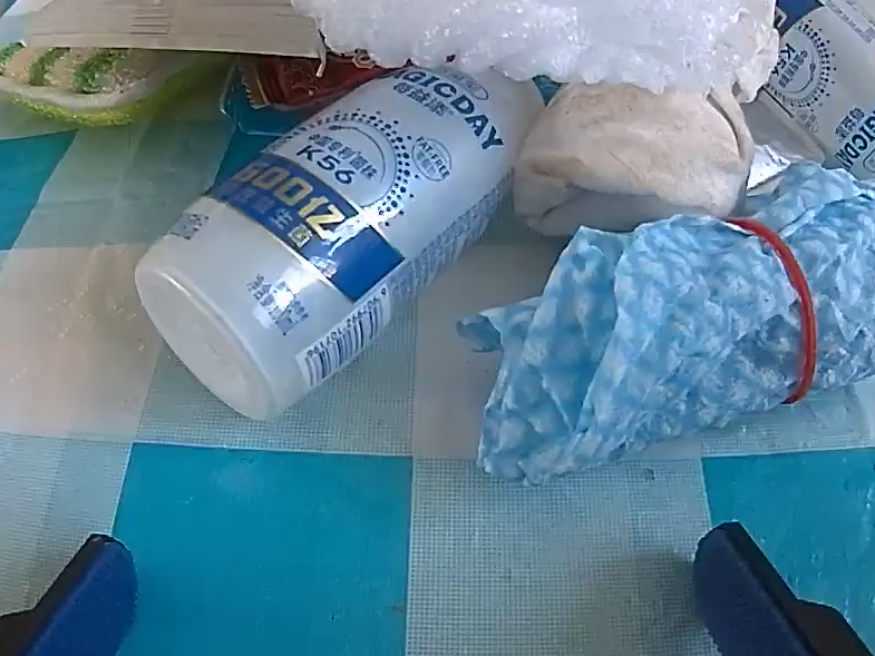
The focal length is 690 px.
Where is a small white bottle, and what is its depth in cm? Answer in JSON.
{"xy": [285, 270], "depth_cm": 10.9}
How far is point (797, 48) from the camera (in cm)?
15.8
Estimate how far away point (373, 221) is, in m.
0.117
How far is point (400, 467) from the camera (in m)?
0.127
